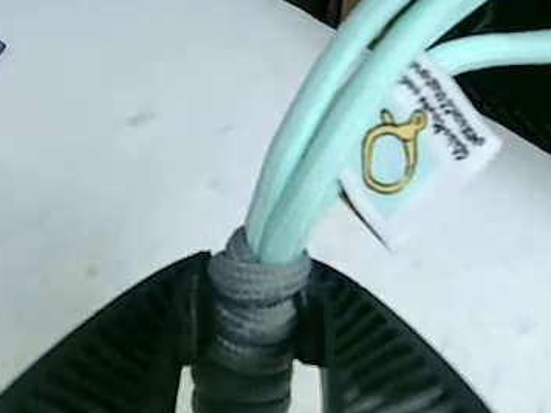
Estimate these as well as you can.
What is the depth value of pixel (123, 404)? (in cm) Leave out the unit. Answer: 9.5
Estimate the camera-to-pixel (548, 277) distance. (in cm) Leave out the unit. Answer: 48.9
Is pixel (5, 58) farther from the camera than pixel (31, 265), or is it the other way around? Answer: pixel (5, 58)
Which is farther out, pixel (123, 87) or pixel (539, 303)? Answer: pixel (123, 87)
